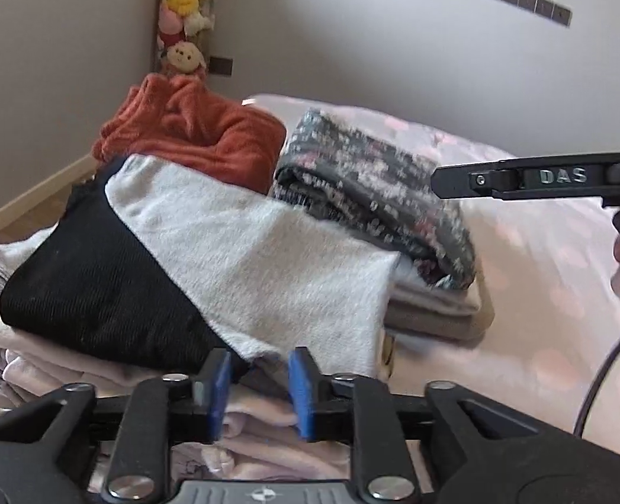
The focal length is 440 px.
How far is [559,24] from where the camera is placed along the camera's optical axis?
156.9 centimetres

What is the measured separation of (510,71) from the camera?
1.740 m

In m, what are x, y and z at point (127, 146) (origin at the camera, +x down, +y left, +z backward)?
(-0.133, 0.226, -0.506)

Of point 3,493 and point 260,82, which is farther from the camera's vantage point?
point 260,82

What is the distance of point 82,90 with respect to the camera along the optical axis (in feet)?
4.839

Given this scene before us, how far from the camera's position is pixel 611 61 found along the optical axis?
1560mm

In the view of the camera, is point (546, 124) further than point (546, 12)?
Yes

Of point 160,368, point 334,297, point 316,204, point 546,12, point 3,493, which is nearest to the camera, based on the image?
point 3,493

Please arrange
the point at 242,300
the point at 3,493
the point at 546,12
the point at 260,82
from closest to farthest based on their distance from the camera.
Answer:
the point at 3,493 → the point at 242,300 → the point at 546,12 → the point at 260,82

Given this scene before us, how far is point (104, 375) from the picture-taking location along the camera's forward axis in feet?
0.713

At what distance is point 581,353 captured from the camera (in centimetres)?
56.2

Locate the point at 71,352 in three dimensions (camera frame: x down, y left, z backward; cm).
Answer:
(5.6, 13.0, -21.4)

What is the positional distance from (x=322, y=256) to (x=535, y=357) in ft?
1.289

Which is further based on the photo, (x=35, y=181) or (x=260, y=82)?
(x=260, y=82)

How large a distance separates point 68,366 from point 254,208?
7.28 inches

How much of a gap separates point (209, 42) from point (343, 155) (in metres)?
1.810

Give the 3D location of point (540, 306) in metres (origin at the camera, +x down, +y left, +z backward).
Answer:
(0.086, -0.374, -0.641)

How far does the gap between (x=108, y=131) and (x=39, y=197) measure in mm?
1197

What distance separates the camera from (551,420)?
1.483 ft

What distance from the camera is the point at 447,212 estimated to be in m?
0.498

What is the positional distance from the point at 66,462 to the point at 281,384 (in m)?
0.154

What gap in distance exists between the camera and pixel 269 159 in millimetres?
536

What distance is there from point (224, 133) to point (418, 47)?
1.567m
